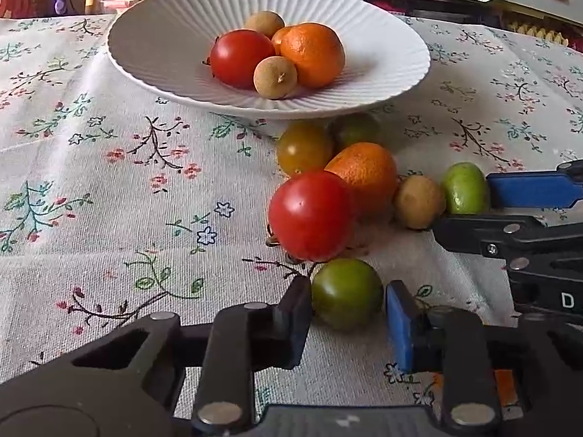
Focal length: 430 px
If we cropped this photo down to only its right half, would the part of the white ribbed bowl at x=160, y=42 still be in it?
no
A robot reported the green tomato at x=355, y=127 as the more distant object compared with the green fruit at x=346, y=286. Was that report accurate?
yes
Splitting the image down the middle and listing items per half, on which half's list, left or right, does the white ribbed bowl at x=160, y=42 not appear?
right
